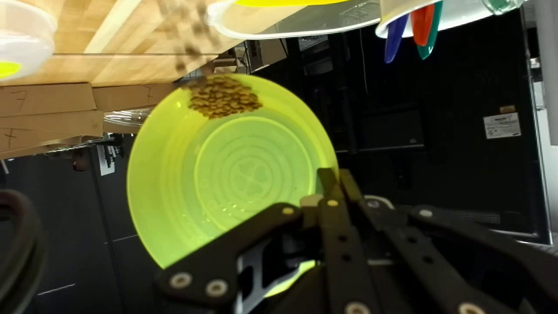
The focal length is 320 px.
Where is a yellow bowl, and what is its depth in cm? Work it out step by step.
Location: (219, 167)
Edges: (128, 199), (311, 111)
Size in pixels = sqrt((311 - 128)^2 + (199 - 111)^2) = 203 px
True size: about 11.8 cm
Depth = focal length * true size / size in pixels = 320 * 11.8 / 203 = 18.6 cm
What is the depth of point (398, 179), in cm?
136.0
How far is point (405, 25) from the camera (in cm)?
21.1
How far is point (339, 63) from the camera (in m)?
1.409
